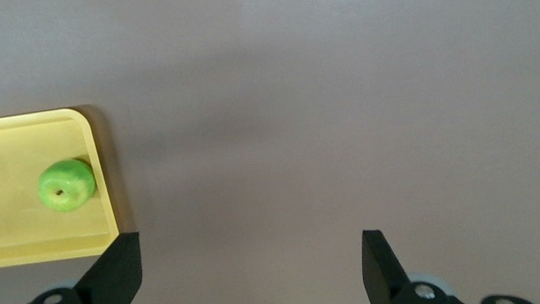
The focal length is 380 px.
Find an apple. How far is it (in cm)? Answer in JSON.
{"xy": [67, 183], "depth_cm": 57.9}
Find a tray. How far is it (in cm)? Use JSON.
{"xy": [21, 231], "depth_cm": 67.6}
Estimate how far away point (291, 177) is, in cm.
64.3
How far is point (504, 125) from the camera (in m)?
0.613
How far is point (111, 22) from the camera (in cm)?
59.1
